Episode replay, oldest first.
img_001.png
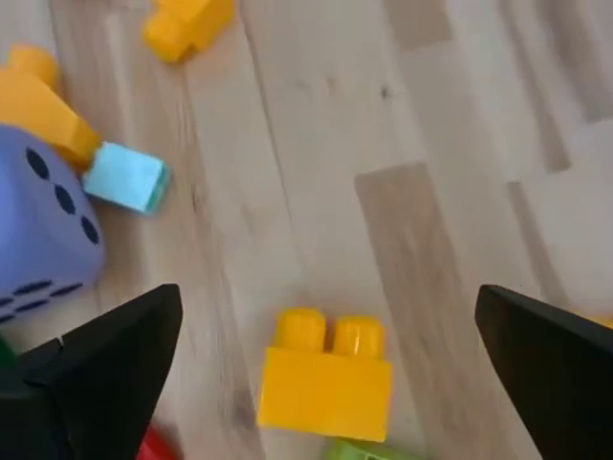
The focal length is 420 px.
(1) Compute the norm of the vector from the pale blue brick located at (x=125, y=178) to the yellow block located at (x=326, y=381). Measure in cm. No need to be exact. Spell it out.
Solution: sixteen centimetres
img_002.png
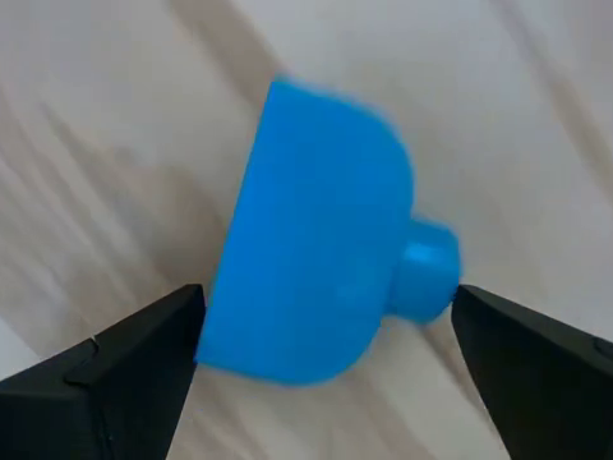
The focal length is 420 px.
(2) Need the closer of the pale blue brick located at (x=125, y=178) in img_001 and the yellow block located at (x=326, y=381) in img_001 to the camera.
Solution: the yellow block
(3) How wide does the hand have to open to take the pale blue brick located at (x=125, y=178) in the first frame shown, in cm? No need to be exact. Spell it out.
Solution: four centimetres
